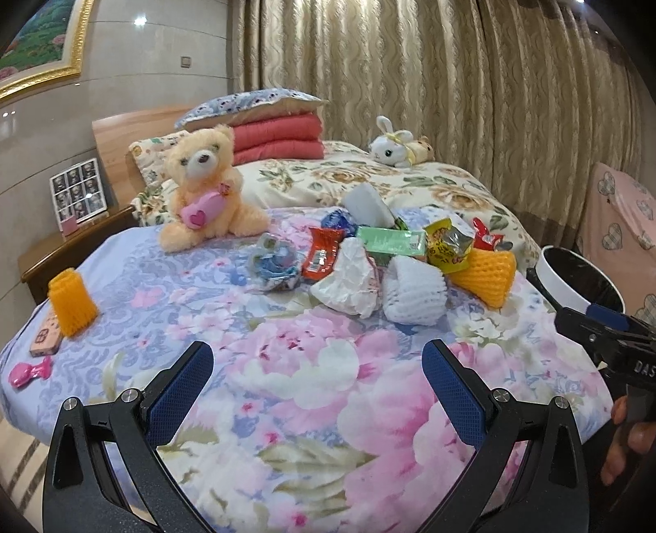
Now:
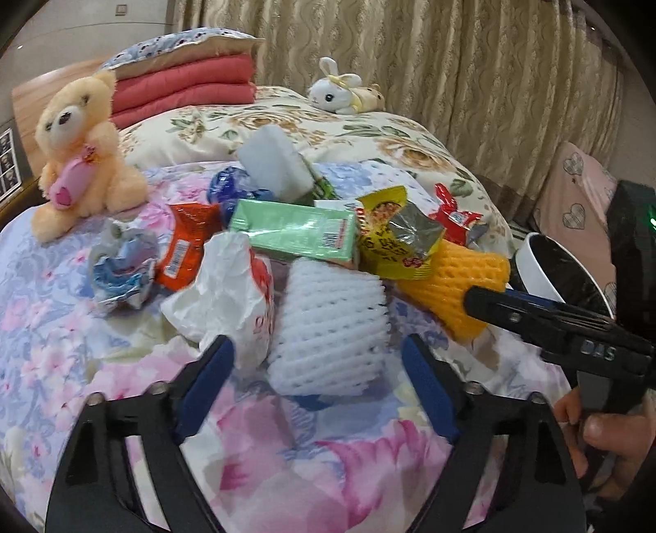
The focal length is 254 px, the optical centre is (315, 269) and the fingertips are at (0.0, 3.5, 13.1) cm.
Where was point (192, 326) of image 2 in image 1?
[330, 297]
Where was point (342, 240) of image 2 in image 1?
[419, 245]
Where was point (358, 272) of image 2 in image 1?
[428, 264]
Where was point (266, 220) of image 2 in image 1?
[376, 238]
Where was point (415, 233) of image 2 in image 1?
[458, 246]
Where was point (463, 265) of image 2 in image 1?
[485, 258]
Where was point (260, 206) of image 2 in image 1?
[371, 230]
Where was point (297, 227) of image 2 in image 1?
[394, 240]
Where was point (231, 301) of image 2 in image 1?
[358, 278]
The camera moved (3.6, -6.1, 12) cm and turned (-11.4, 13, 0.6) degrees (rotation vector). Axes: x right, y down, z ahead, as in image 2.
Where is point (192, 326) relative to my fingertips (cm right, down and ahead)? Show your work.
Same point in image 1: (330, 297)
Lens distortion: too large to triangulate
Depth ≈ 12.0 cm
Right of the camera ≈ -6.5 cm
Down from the camera ≈ 3.0 cm
From the fingertips = (right, down, depth) - fingertips = (-6.5, 3.0, 12.0) - (0.0, 3.5, 13.1) = (-6.5, -0.5, -1.1) cm
Between the fingers? no
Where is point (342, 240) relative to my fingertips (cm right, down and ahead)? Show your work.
Same point in image 1: (419, 245)
Lens distortion: small
Corrected for the turn = (419, 245) rotated by (11.4, -13, -0.6) degrees = (358, 195)
Disparity in y = 195 - 240 = -45 px
Pixels from centre = 195 - 269 = -74 px
Depth = (focal length * move down - pixels from centre * move ahead) / disparity = (254 * (-6.1) - (-74) * 12) / (-45) = (-1549.4 - (-888)) / (-45) = -661.4 / (-45) = 14.7 cm
Right of the camera = (x - centre x) * depth / focal length = (342 - 315) * 14.7 / 254 = 1.6 cm
Down from the camera = (y - centre y) * depth / focal length = (240 - 269) * 14.7 / 254 = -1.7 cm
From the fingertips = (right, down, depth) - fingertips = (1.6, -1.7, 14.7) - (0.0, 3.5, 13.1) = (1.6, -5.2, 1.6) cm
Between the fingers? no
